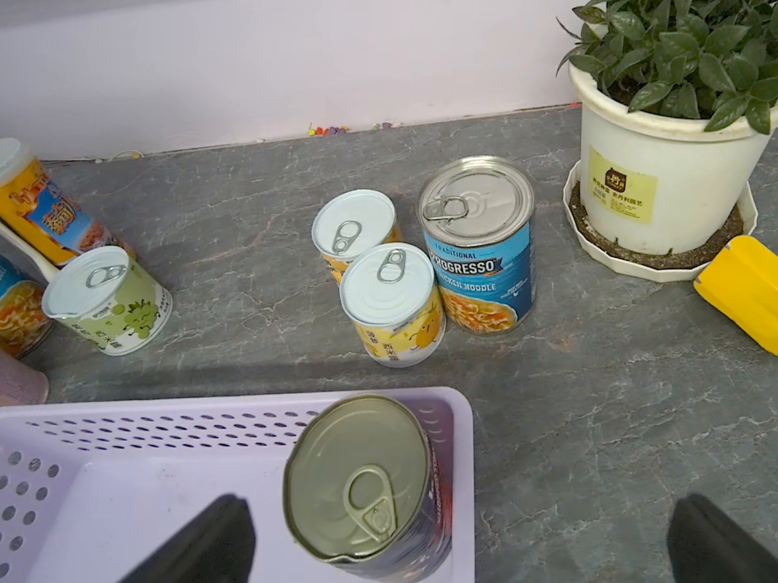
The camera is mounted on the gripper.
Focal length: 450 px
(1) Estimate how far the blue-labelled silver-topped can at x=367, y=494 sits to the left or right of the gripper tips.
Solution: Approximately 4.3 centimetres left.
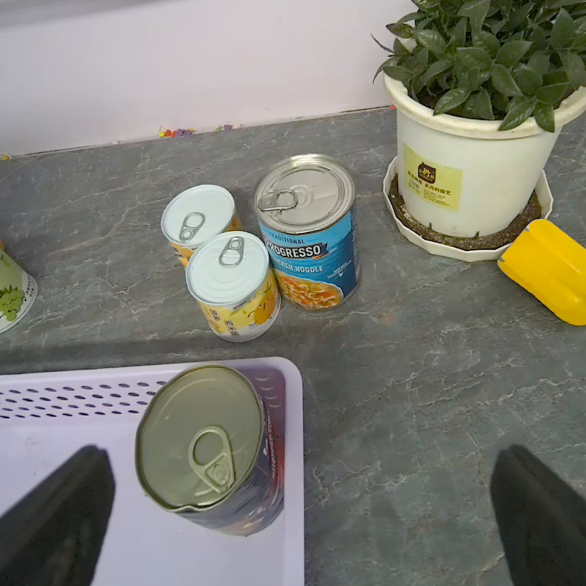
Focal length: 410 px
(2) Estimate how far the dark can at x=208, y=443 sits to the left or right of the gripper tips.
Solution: Approximately 5.0 centimetres left.
